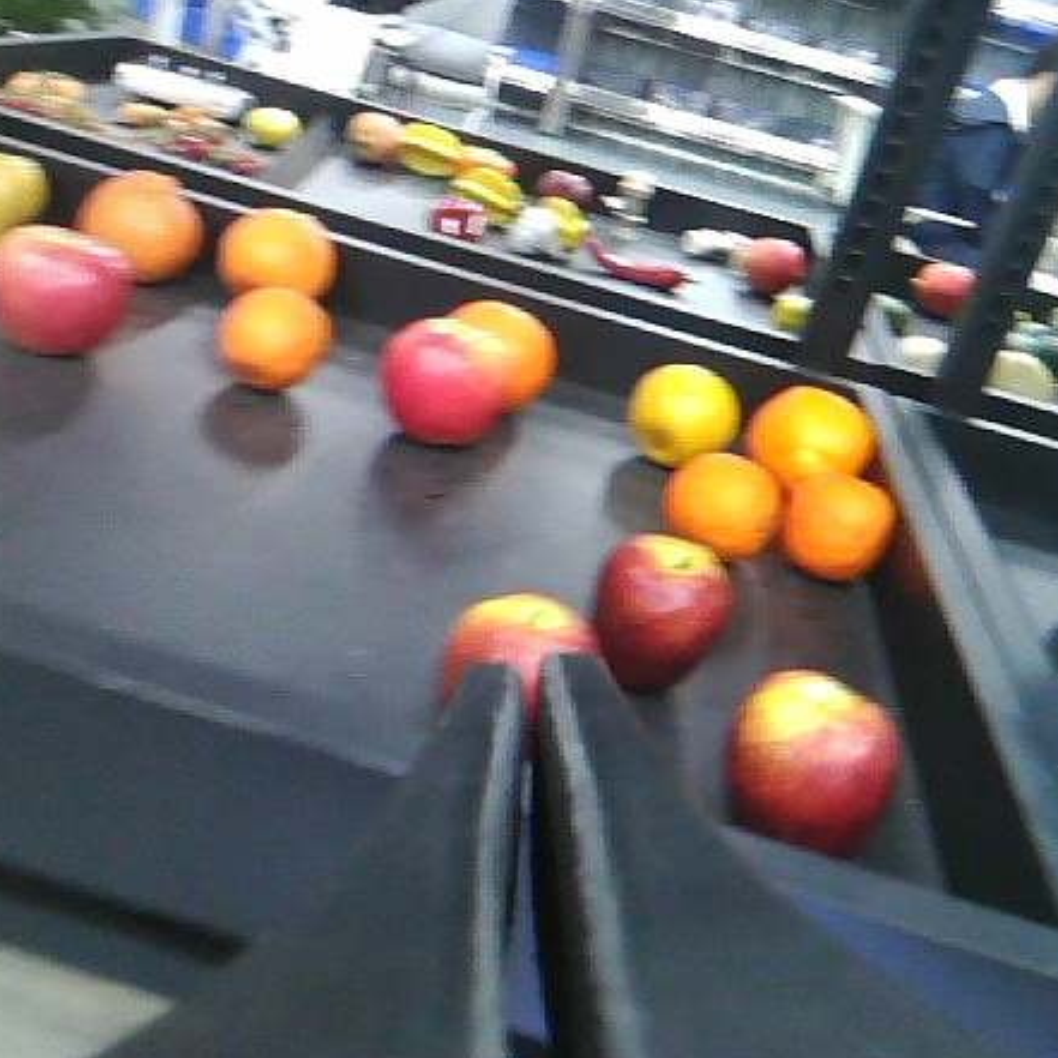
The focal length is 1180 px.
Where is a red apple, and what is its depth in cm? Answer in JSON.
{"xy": [56, 281], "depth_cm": 81.7}
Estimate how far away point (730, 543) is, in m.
0.79
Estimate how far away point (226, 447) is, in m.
0.79
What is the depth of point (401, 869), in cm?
8.0
